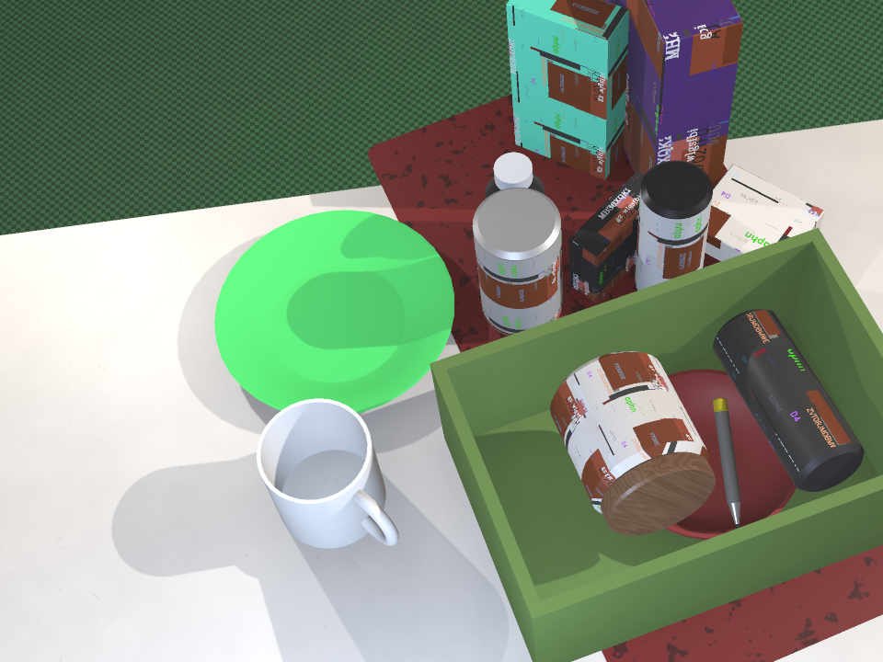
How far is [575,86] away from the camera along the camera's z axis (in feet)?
3.666

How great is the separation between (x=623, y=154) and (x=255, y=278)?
1.099ft

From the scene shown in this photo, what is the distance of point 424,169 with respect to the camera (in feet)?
4.019

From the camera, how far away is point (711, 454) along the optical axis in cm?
105.7

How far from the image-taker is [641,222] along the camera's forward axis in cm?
105.6

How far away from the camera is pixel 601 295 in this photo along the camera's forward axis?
1.136m

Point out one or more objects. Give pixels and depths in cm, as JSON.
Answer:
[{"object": "box", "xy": [754, 215], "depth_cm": 113.7}, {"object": "plate", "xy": [335, 311], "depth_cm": 115.5}]

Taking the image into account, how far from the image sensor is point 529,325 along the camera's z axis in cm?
111.0

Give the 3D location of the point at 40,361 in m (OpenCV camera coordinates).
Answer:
(-0.333, 0.026, 1.160)

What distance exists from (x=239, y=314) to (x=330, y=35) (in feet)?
4.974

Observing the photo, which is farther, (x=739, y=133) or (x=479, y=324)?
(x=739, y=133)

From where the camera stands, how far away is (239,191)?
240.5 centimetres

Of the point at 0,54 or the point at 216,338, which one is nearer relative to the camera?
the point at 216,338

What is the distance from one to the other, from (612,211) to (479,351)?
189 mm

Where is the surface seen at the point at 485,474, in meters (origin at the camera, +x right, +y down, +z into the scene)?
(0.029, 0.097, 0.942)

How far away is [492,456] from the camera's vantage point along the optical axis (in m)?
1.077

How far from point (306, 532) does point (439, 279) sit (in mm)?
241

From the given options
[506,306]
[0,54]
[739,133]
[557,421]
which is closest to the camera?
[557,421]
